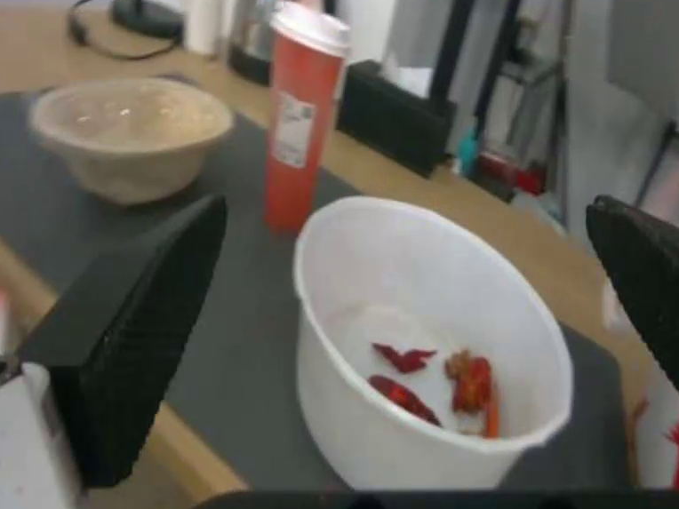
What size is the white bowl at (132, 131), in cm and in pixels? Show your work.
Physical size: about 13.9 cm
Edge pixels: (129, 79), (136, 202)
Apparent size = sqrt((136 - 129)^2 + (202 - 79)^2) = 123 px
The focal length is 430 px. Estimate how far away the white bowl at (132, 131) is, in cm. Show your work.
Depth = focal length * physical size / apparent size = 430 * 13.9 / 123 = 48.6 cm
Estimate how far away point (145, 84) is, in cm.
53.7
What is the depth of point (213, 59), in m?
0.909
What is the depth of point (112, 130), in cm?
50.2
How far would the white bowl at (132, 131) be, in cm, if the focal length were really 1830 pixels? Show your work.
Depth = focal length * physical size / apparent size = 1830 * 13.9 / 123 = 206.8 cm
